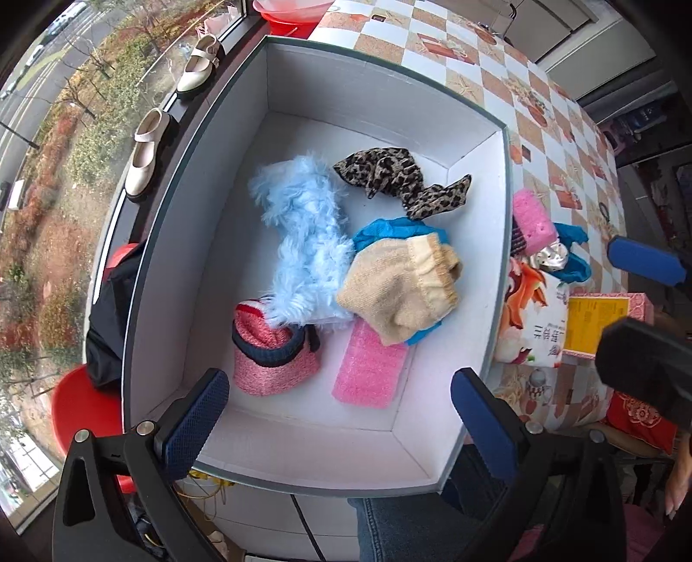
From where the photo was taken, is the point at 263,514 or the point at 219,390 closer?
the point at 219,390

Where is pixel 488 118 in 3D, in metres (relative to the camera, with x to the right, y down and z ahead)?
(0.119, -0.141, 0.152)

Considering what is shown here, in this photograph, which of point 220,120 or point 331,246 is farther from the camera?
point 331,246

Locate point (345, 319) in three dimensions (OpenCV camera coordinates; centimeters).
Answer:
(0.4, 1.6, 17.8)

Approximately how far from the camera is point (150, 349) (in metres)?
0.128

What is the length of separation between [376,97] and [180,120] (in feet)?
2.180

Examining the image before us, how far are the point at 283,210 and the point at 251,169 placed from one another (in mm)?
72

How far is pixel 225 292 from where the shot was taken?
0.205m

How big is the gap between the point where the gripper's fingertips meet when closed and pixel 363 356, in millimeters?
71

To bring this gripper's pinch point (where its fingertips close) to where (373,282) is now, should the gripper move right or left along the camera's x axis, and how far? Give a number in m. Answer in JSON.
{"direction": "right", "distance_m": 0.021}

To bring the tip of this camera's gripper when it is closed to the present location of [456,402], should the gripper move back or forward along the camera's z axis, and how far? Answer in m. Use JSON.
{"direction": "back", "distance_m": 0.033}

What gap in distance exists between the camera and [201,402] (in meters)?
0.080

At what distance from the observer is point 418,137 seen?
21.1cm

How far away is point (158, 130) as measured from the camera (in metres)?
0.439

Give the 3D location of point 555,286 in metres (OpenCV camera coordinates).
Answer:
(0.213, -0.008, 0.198)

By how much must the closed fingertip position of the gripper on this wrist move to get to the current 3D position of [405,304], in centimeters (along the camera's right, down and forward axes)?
(4.2, -2.9, 3.7)

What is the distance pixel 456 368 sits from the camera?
16.6 cm

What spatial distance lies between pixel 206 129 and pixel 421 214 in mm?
153

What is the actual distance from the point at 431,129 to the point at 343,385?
0.761 ft

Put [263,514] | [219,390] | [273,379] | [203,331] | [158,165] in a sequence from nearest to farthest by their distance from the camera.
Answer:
[219,390] < [273,379] < [203,331] < [158,165] < [263,514]

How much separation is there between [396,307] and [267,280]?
0.347 feet

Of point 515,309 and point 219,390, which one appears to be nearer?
point 219,390

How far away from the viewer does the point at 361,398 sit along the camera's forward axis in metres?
0.198

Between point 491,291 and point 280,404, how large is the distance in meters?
0.185

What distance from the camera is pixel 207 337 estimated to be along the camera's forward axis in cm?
20.1

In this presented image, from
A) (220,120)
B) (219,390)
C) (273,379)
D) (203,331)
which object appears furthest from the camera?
(203,331)

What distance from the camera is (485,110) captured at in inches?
5.81
